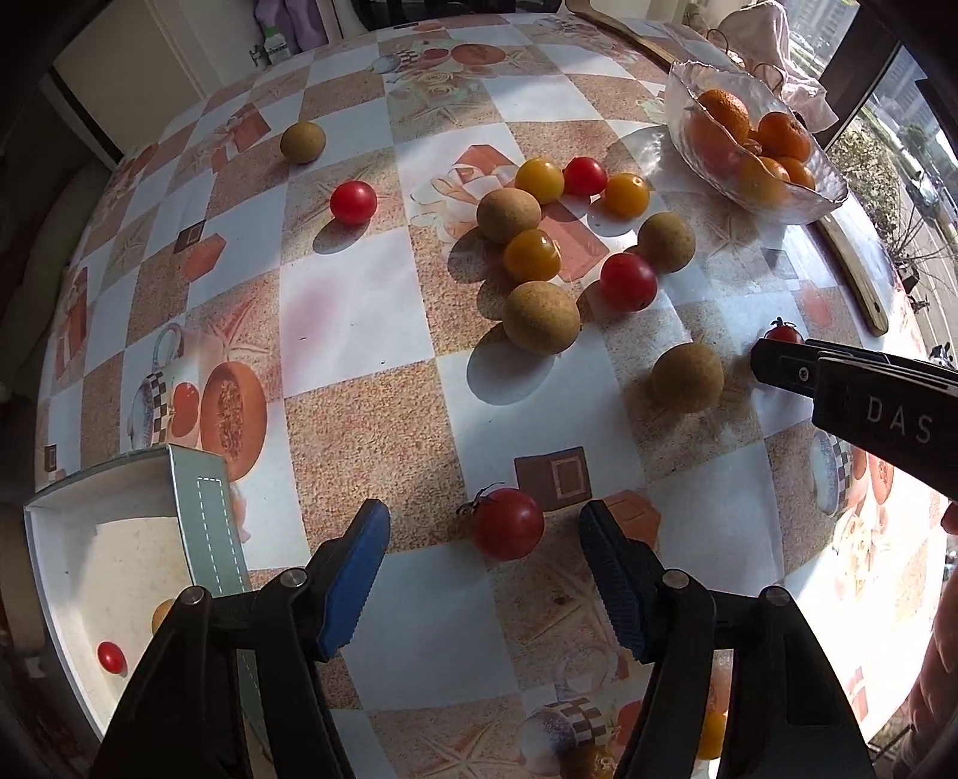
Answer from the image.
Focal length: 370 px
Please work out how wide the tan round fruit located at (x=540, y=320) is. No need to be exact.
~1 inch

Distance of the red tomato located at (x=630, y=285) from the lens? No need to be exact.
~5 inches

